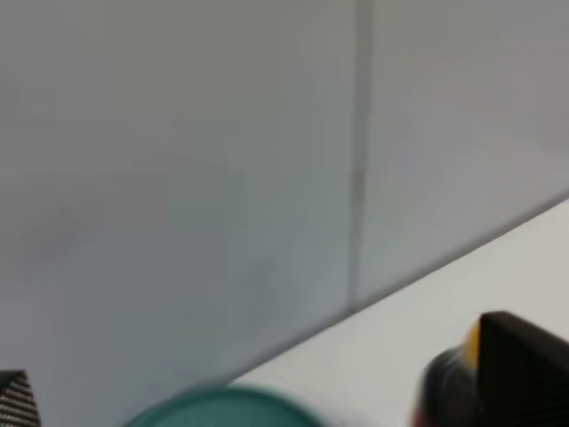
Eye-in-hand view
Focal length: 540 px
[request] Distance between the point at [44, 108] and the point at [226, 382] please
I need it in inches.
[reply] The distance is about 11.3in.
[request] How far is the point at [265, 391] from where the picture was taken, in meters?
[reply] About 0.439m.
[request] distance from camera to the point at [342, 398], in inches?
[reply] 17.6in from the camera.
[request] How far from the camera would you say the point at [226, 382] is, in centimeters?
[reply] Looks like 45.6cm.
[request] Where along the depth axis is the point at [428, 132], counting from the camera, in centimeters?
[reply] I'd say 42.6cm.
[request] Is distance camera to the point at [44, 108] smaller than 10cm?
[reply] no
